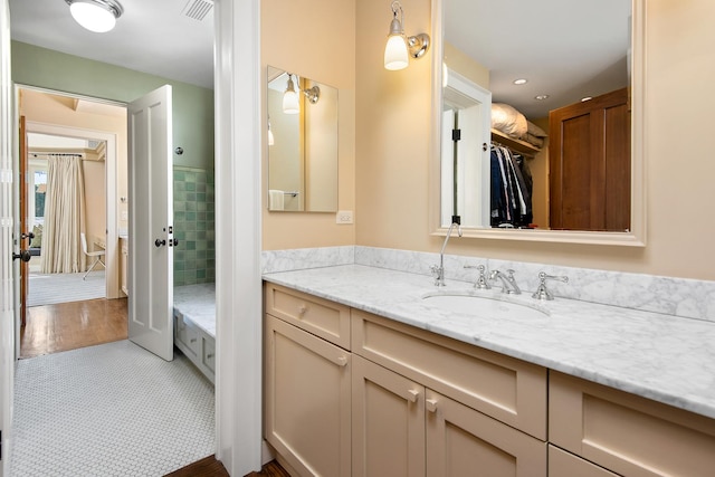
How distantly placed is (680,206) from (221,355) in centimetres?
177

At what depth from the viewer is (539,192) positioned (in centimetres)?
132

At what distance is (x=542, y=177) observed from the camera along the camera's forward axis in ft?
4.32

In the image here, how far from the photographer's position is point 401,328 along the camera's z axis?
3.33 feet

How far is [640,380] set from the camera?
579mm

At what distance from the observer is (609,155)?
1.13m

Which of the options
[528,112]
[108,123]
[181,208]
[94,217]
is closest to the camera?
[528,112]

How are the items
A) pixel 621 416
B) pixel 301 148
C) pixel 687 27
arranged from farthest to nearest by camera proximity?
pixel 301 148 > pixel 687 27 > pixel 621 416

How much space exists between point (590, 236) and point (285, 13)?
166 centimetres

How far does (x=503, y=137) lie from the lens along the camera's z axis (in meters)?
1.42

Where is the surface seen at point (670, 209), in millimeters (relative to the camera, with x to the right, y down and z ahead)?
(906, -84, 1005)

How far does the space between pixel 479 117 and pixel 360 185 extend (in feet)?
2.51

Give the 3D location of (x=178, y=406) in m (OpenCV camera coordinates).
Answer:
(-1.09, 1.02, 2.12)

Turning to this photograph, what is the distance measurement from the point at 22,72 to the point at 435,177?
3444 mm

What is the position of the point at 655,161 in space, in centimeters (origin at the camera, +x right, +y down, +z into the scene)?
(88, -23, 103)

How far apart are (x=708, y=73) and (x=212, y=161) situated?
3830 millimetres

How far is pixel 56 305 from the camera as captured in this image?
14.0ft

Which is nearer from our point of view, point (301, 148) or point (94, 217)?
point (301, 148)

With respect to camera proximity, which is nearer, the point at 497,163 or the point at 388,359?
the point at 388,359

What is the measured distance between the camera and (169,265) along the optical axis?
2719mm

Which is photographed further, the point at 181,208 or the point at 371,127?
the point at 181,208

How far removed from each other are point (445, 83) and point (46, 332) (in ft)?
13.6

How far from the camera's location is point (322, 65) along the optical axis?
1.87 metres
